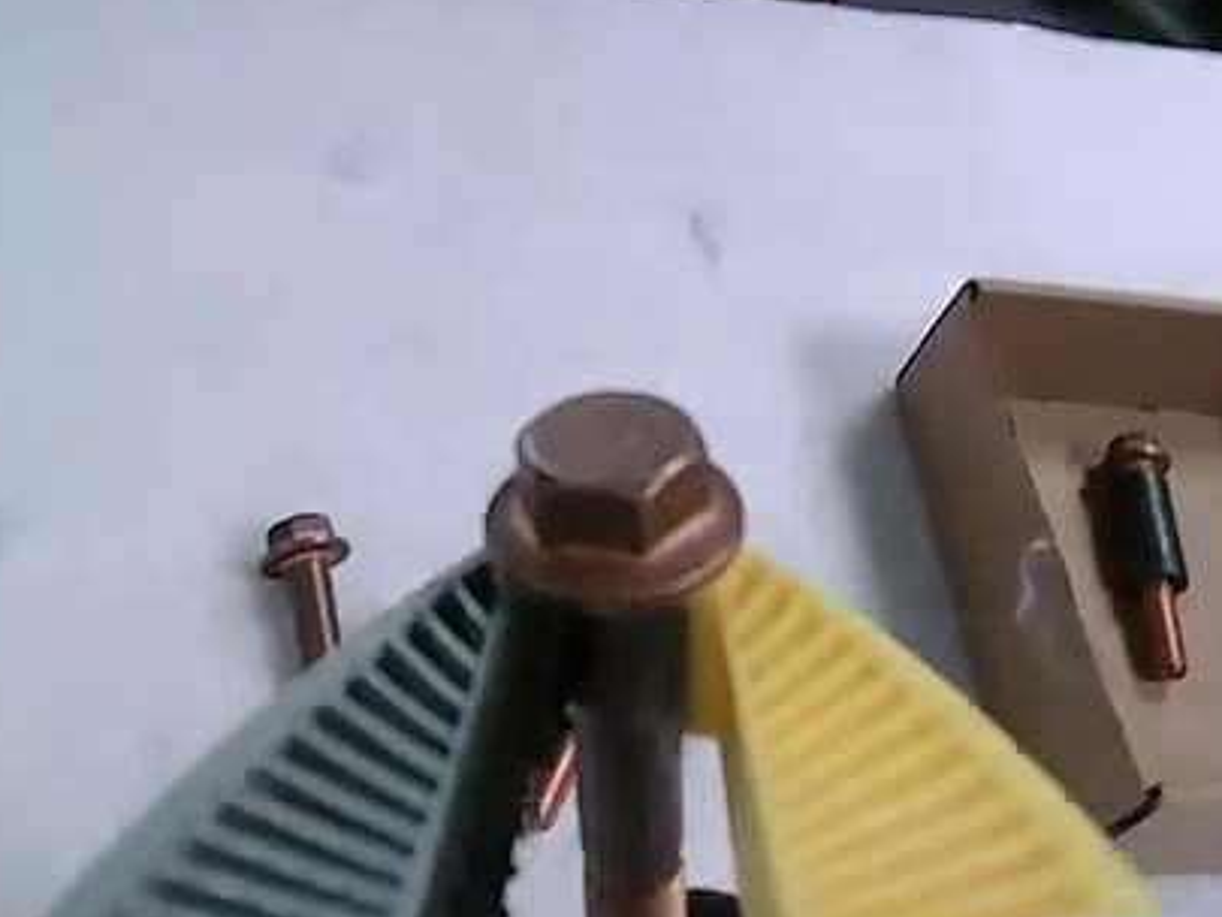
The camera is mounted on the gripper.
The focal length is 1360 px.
To grasp the copper hex-head bolt seen at (1145, 559), what opening width is needed, in centimeters? No need to be exact. Leave out the unit.
=> 2
Tell me the actual length of the copper hex-head bolt seen at (1145, 559). Report lengths in centimeters. No need to be exact. Leave out the unit.
=> 7
